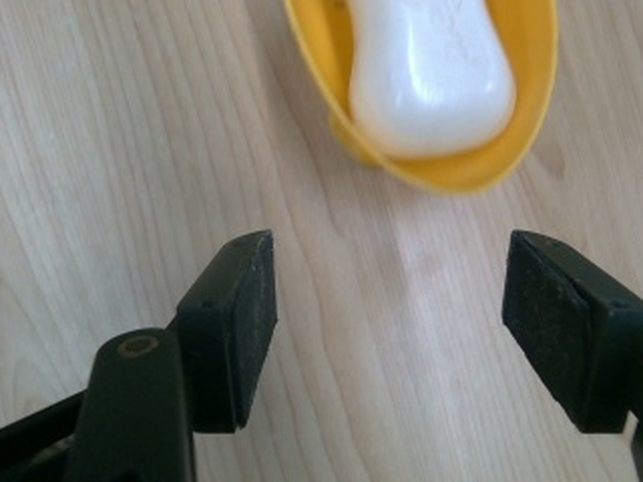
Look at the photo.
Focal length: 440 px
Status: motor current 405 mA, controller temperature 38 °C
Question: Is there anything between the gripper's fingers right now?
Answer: No, the gripper is open and isn't holding anything.

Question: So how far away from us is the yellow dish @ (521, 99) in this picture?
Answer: 132mm

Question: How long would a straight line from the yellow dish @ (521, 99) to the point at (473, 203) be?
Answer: 50mm

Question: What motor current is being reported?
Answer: 405 mA

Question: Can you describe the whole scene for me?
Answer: A yellow, rounded dish with a smooth, shiny white object in it sits on a light wood-grain surface, partly cut off by the top of the view. Two black gripper fingers reach in from the lower left and right, with bare surface between them.

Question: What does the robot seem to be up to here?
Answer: Possibly reaching for something on the table

